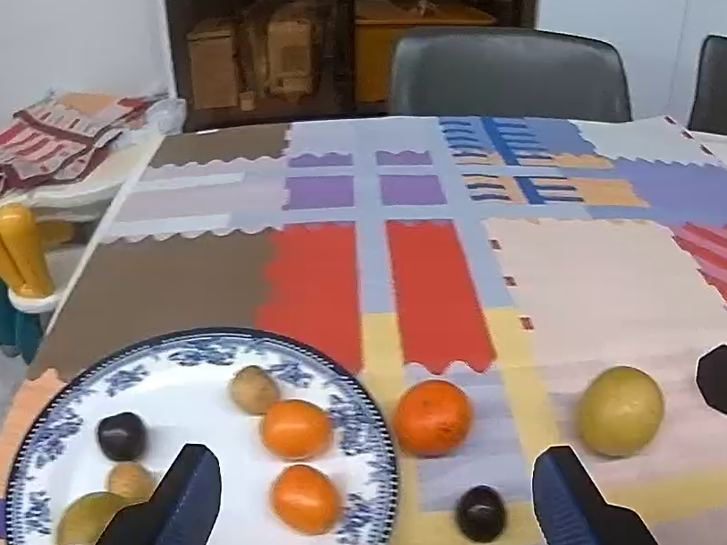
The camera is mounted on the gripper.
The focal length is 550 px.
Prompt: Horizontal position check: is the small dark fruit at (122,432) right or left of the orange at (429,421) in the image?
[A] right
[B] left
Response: B

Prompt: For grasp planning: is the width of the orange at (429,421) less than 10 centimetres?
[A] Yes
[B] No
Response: A

